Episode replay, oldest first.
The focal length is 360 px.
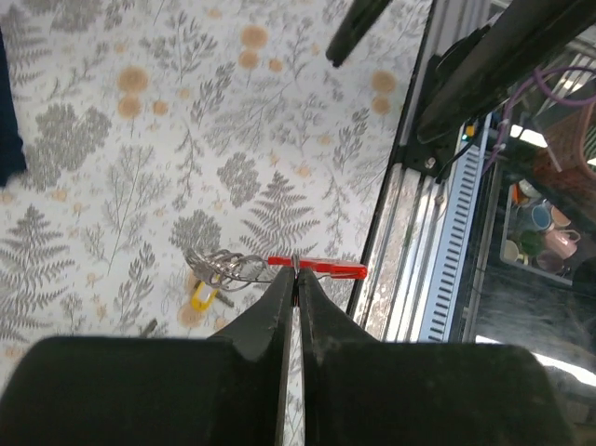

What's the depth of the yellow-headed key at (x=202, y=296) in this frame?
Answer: about 43.0 cm
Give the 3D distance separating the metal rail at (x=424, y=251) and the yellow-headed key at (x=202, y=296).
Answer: about 29.6 cm
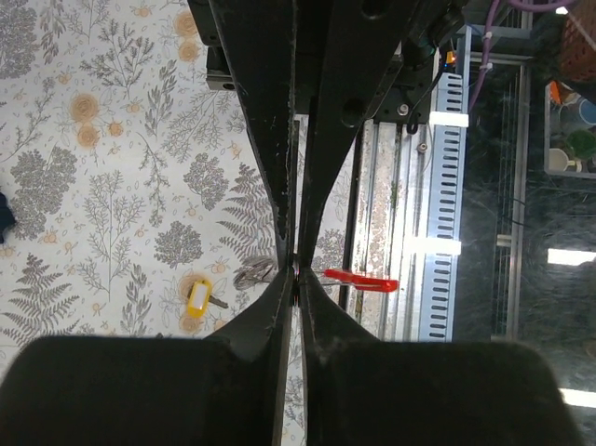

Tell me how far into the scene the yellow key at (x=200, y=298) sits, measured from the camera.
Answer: about 44.5 cm
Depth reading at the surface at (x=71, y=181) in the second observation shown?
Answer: about 47.3 cm
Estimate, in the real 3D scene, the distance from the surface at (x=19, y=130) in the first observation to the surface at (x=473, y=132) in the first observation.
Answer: about 62.4 cm
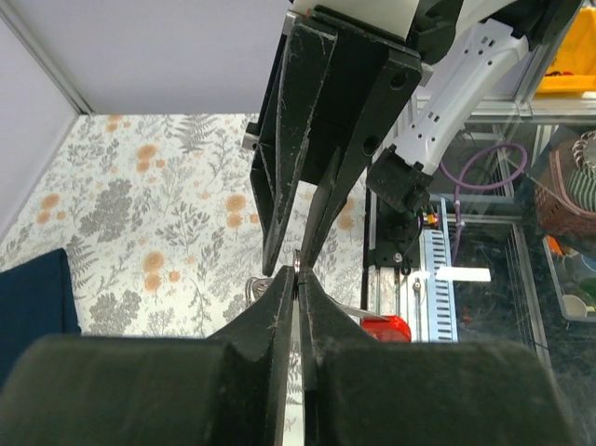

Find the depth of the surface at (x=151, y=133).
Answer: about 82.1 cm
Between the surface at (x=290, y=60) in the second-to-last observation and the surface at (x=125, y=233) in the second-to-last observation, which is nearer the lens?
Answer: the surface at (x=290, y=60) in the second-to-last observation
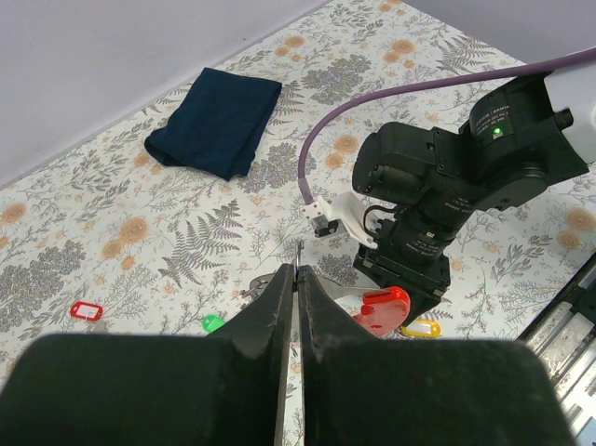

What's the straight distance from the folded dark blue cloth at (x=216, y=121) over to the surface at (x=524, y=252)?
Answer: about 51.3 cm
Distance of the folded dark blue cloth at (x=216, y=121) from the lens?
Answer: about 61.5 cm
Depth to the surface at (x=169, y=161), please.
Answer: about 60.6 cm
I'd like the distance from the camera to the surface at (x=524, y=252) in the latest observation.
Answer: about 48.7 cm
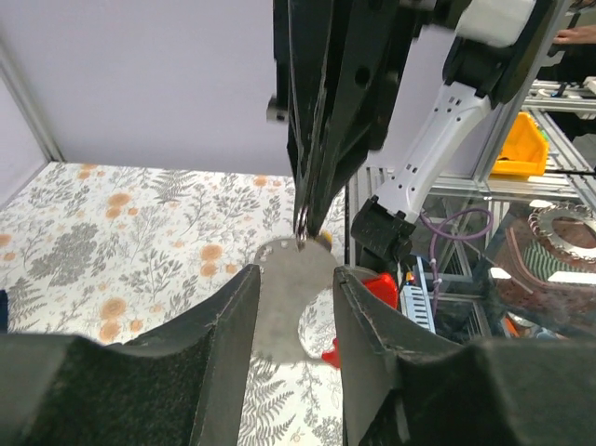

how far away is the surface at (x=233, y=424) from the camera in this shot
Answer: about 9.9 cm
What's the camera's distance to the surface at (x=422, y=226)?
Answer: about 72.6 cm
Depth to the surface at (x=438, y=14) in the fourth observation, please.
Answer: about 78.4 cm
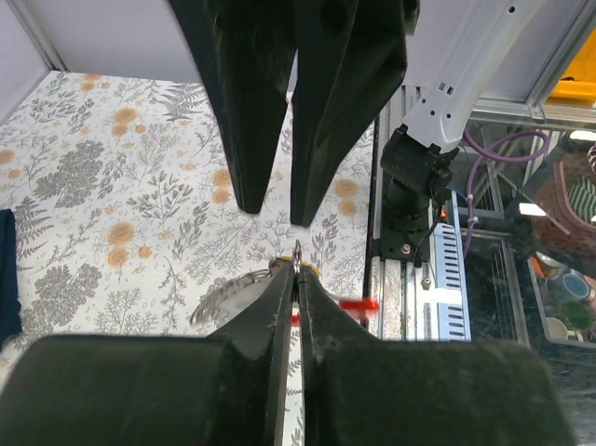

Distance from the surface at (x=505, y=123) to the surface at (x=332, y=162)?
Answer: about 70.1 cm
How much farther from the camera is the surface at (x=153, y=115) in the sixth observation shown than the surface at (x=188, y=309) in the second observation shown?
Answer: 24.8 cm
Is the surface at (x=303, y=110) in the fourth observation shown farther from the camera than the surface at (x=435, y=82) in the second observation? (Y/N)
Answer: Y
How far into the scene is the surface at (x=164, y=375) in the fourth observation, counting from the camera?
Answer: about 3.3 cm
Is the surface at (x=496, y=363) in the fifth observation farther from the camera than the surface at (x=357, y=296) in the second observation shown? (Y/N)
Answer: N
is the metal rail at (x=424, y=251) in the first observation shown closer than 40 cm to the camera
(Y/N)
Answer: N
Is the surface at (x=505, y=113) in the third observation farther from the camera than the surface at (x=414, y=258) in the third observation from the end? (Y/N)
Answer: Y
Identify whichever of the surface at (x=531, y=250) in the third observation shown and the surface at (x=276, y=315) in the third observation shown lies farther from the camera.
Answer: the surface at (x=531, y=250) in the third observation shown
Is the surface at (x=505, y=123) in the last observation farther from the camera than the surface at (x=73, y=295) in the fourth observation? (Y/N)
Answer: Y
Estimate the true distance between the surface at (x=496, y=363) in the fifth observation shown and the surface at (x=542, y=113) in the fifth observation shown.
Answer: about 133.7 cm
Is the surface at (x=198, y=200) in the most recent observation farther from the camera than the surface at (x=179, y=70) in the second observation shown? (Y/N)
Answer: Y
